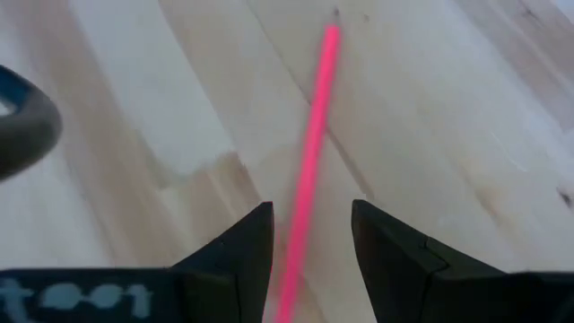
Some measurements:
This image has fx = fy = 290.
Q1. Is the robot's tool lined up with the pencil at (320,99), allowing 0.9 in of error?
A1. no

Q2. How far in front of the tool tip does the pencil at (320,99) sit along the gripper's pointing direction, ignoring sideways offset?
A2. 0.052 m

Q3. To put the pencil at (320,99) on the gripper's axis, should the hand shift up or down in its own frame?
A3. up

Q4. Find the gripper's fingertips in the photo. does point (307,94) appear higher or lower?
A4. higher

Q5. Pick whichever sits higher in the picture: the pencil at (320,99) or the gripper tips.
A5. the pencil at (320,99)

